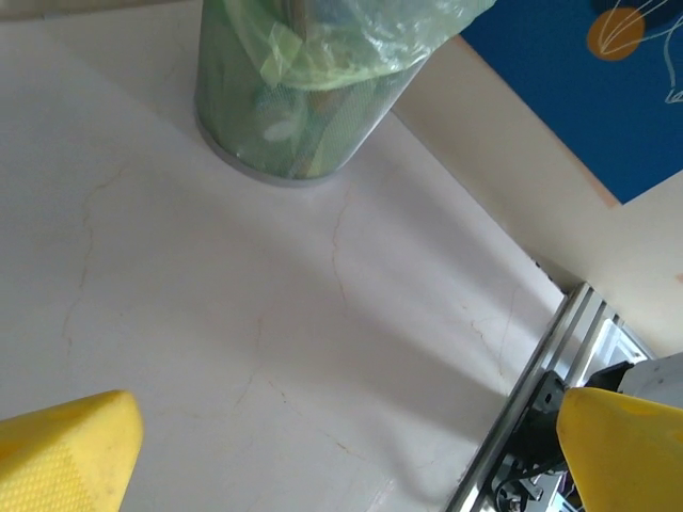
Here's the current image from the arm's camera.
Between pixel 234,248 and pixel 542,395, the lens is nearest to pixel 234,248.
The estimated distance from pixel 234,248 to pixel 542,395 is 418 millimeters.
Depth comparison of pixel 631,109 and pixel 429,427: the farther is pixel 631,109.
